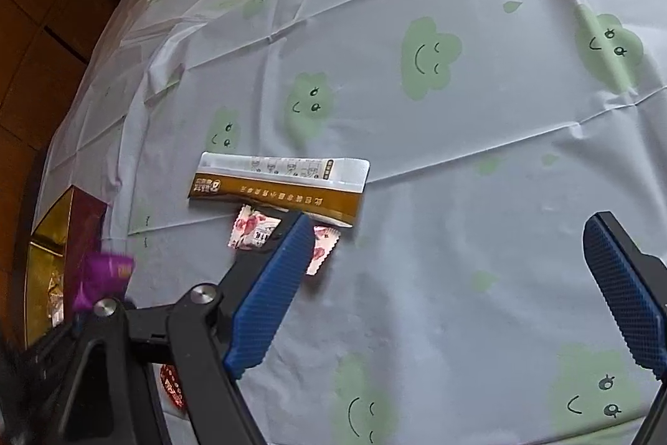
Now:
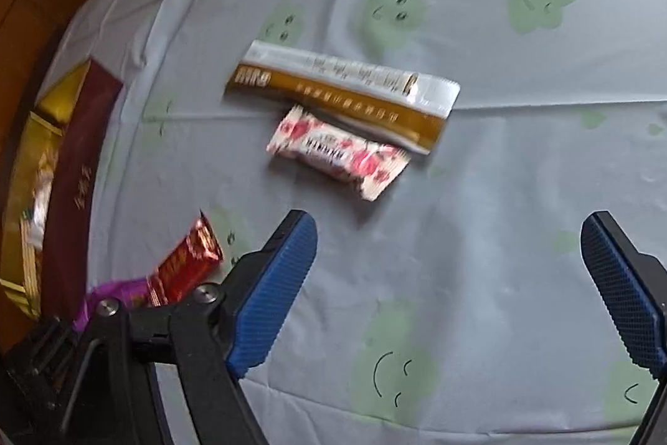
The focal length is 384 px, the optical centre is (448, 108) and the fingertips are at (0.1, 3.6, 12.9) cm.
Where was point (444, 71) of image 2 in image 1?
[355, 151]
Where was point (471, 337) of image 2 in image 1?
[416, 376]
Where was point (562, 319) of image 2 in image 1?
[493, 349]
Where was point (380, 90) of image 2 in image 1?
[306, 179]
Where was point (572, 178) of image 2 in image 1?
[478, 223]
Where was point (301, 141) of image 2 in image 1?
[252, 235]
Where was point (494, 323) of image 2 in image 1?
[433, 361]
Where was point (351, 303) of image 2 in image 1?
[318, 363]
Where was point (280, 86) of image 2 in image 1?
[229, 189]
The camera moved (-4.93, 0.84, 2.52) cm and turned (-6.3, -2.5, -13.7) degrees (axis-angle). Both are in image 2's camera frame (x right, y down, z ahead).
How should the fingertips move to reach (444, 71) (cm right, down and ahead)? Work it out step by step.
Same point in image 1: (355, 151)
Lens distortion: small
With the camera's turn undone = (355, 151) rotated by (6.3, 2.5, 13.7) degrees = (370, 88)
Parallax in x = 370 - 444 = -74 px
Pixels from centre = 370 - 448 = -78 px
Depth = (focal length * move right - pixels from centre * move ahead) / parallax = (384 * (-4.93) - (-78) * 2.52) / (-74) = (-1893.12 - (-196.56)) / (-74) = -1696.56 / (-74) = 22.9 cm
Right of the camera = (x - centre x) * depth / focal length = (444 - 448) * 22.9 / 384 = -0.2 cm
Down from the camera = (y - centre y) * depth / focal length = (71 - 108) * 22.9 / 384 = -2.2 cm
Offset = (right, down, depth) - fingertips = (-0.2, -2.2, 22.9) - (0.1, 3.6, 12.9) = (-0.3, -5.8, 10.0) cm
Would closing now pinch that exact spot? no
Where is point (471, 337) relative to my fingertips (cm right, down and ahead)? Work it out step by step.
Same point in image 1: (416, 376)
Lens distortion: too large to triangulate
Estimated depth: about 15.3 cm
Right of the camera: about 1.1 cm
Down from the camera: about 10.5 cm
Offset = (right, down, depth) - fingertips = (1.1, 10.5, 15.3) - (0.1, 3.6, 12.9) = (1.0, 6.9, 2.4) cm
Would closing now pinch that exact spot? no
